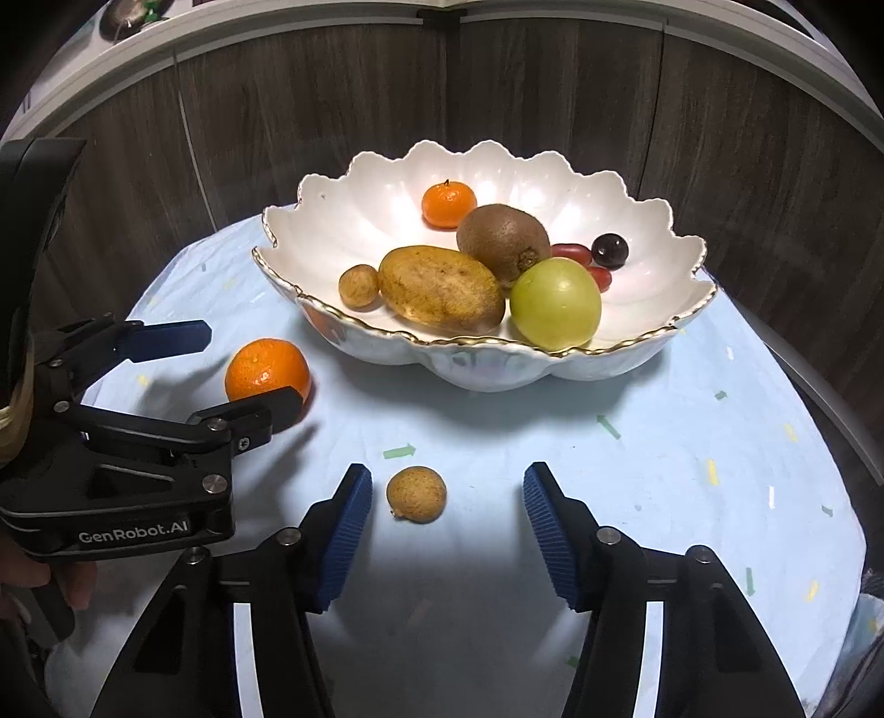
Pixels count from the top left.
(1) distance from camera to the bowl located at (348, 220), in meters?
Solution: 0.244 meters
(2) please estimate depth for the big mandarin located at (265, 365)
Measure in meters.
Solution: 0.141 meters
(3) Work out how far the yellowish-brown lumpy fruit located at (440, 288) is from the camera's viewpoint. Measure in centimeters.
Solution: 16.7 centimeters
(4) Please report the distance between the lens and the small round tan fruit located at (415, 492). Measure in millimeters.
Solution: 120 millimeters
